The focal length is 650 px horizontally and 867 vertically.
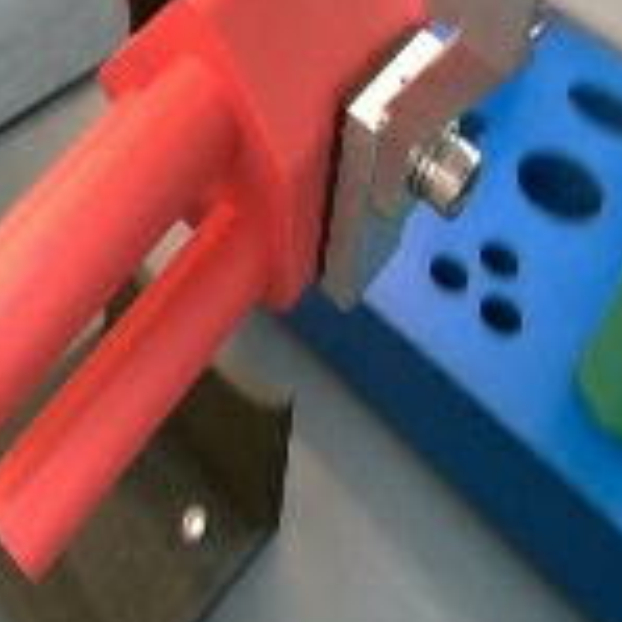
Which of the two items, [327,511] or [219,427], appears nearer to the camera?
[219,427]

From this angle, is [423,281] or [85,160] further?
[423,281]

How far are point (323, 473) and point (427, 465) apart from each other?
50 mm

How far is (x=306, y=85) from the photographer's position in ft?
0.398

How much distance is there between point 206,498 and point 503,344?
0.138m

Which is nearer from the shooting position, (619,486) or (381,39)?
(381,39)

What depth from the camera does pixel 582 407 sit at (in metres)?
0.282

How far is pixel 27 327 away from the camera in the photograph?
0.099 metres

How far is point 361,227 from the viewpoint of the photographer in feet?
0.427

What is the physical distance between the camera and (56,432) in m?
0.113

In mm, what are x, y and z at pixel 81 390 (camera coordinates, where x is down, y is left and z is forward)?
(11, 43, 117)

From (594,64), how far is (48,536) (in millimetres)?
397

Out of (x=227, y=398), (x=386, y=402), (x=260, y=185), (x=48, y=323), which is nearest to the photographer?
(x=48, y=323)

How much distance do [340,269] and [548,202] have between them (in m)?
0.280

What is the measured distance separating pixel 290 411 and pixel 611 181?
0.704ft

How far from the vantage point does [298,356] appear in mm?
341

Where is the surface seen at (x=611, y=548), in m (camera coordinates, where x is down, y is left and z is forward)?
(0.067, -0.112, 0.265)

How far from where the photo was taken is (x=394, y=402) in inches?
12.40

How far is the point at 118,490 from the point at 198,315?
0.176 metres

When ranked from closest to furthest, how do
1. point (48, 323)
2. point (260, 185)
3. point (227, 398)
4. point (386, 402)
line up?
point (48, 323) < point (260, 185) < point (227, 398) < point (386, 402)

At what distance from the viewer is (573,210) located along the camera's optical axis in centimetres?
37.6

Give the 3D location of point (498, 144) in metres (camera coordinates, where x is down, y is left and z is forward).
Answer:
(-0.068, -0.100, 0.365)

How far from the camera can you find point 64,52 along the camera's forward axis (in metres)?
0.426
